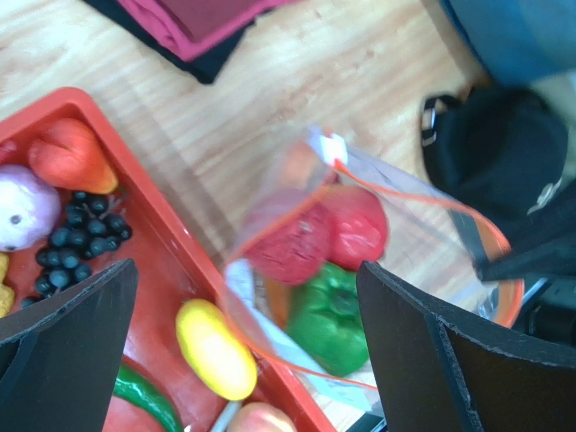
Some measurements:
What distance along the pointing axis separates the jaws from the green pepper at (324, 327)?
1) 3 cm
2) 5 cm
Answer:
1)
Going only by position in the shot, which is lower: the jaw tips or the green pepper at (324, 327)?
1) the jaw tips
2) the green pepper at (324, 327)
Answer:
2)
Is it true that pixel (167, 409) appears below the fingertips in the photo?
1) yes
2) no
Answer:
1)
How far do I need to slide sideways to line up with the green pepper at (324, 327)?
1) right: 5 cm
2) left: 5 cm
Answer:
1)
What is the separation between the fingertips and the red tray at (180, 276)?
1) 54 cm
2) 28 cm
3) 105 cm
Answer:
2)
